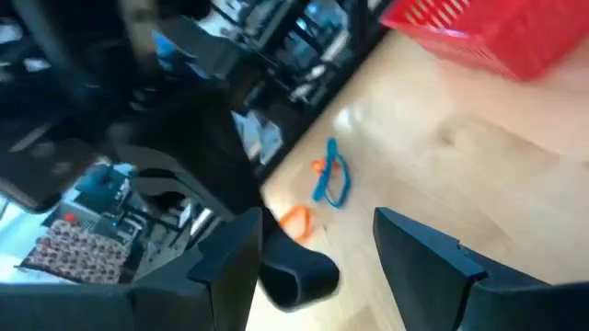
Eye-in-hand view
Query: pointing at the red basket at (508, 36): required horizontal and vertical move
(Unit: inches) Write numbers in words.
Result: Four inches right, three inches up
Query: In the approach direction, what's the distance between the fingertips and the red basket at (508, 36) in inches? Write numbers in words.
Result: Three inches
